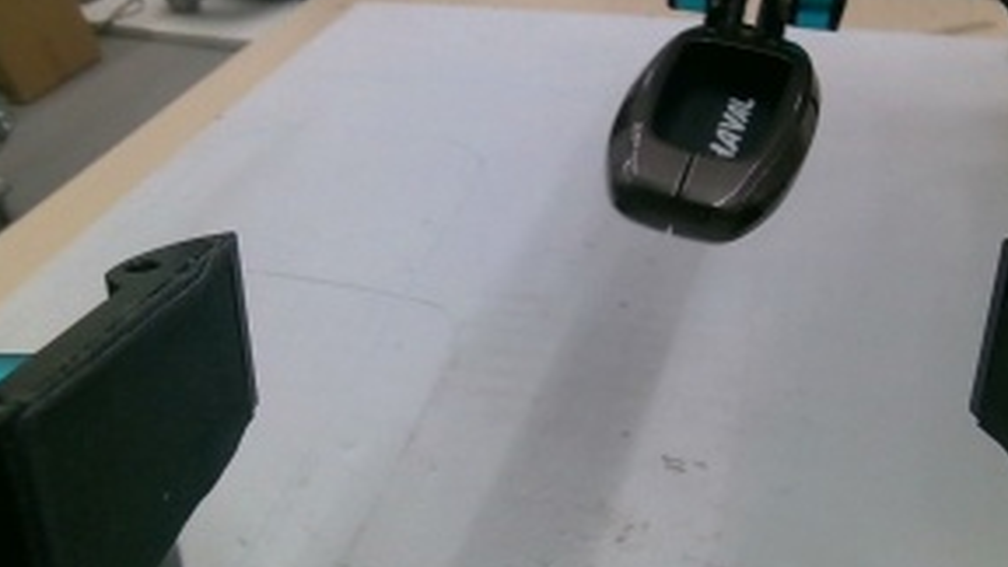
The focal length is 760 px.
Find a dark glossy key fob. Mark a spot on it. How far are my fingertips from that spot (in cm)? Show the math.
Where the fingertips would meet: pixel (600, 274), depth ≈ 11.4 cm
Dark glossy key fob: pixel (719, 117), depth ≈ 20.6 cm
Ahead = object depth - fingertip depth = 20.6 - 11.4 = 9.2 cm
Right of the fingertips ≈ 4.0 cm
Down from the fingertips ≈ -3.6 cm
Total distance = √(ahead² + right² + down²) = √(9.2² + 4.0² + (-3.6)²) = 10.7 cm
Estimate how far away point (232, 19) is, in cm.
237.8
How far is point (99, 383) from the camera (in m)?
0.061
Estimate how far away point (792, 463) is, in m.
0.279
